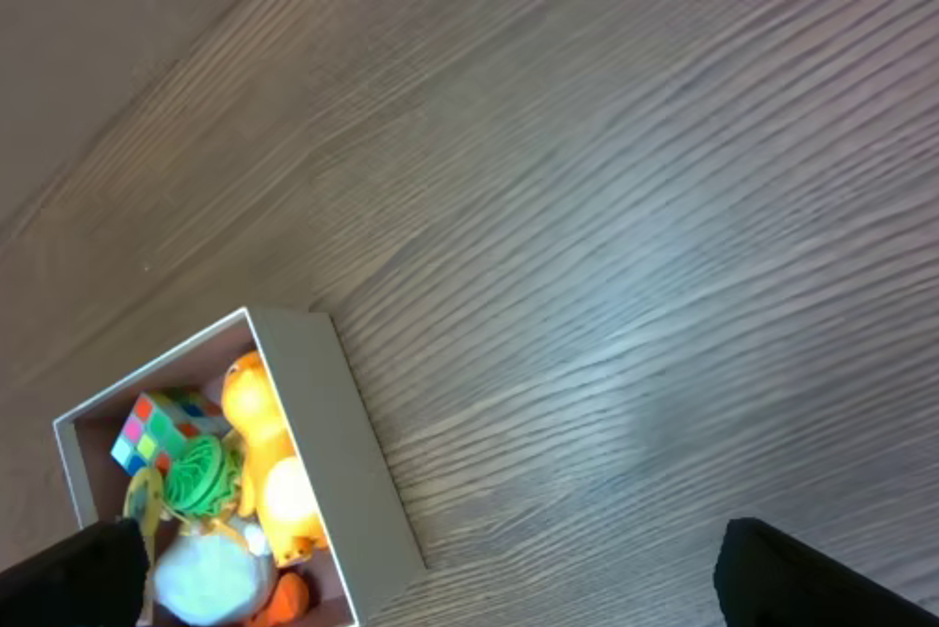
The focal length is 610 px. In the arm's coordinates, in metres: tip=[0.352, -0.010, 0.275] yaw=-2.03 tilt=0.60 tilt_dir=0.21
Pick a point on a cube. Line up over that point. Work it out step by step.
Cube: pixel (173, 415)
Where the gripper would land: (613, 405)
Offset right in the image ≈ -0.298 m
Offset up in the image ≈ -0.016 m
Image right, in the arm's axes = (cos(yaw), sin(yaw)) = (cos(-2.03), sin(-2.03)) = (-0.443, -0.896)
Image up, in the arm's axes = (-sin(yaw), cos(yaw)) = (0.896, -0.443)
Move = offset right × image right + offset up × image up = -0.298 × (-0.443, -0.896) + (-0.016) × (0.896, -0.443) = (0.118, 0.274) m
Goal = tip + move = (0.352, -0.010) + (0.118, 0.274) = (0.470, 0.264) m
Length of the move = √(0.118² + 0.274²) = 0.298 m
Lined up before moving (within 0.02 m)? 0.298 ≥ 0.02, so no
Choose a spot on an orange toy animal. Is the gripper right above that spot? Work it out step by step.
Orange toy animal: pixel (276, 490)
Where the gripper would land: (613, 405)
Offset right in the image ≈ -0.192 m
Offset up in the image ≈ -0.055 m
Image right, in the arm's axes = (cos(yaw), sin(yaw)) = (cos(-2.03), sin(-2.03)) = (-0.443, -0.896)
Image up, in the arm's axes = (-sin(yaw), cos(yaw)) = (0.896, -0.443)
Move = offset right × image right + offset up × image up = -0.192 × (-0.443, -0.896) + (-0.055) × (0.896, -0.443) = (0.036, 0.196) m
Goal = tip + move = (0.352, -0.010) + (0.036, 0.196) = (0.388, 0.186) m
Length of the move = √(0.036² + 0.196²) = 0.199 m
Lined up (within 0.02 m)? 0.199 ≥ 0.02, so no
